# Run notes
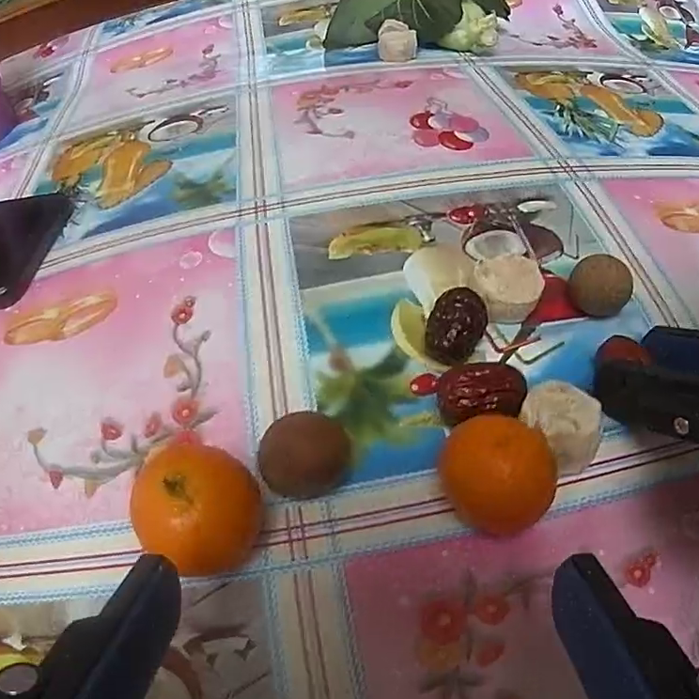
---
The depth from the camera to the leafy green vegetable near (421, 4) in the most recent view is 0.33 metres.
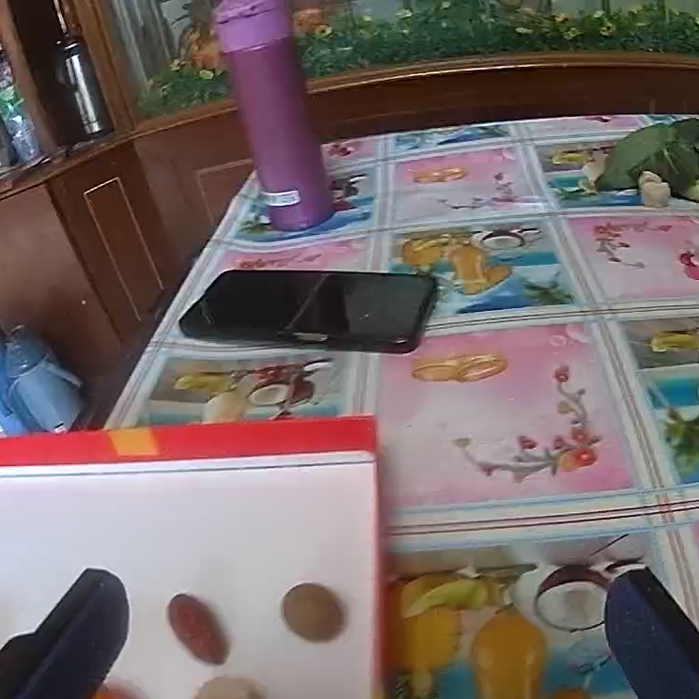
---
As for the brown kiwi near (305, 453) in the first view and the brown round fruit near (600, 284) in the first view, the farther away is the brown round fruit.
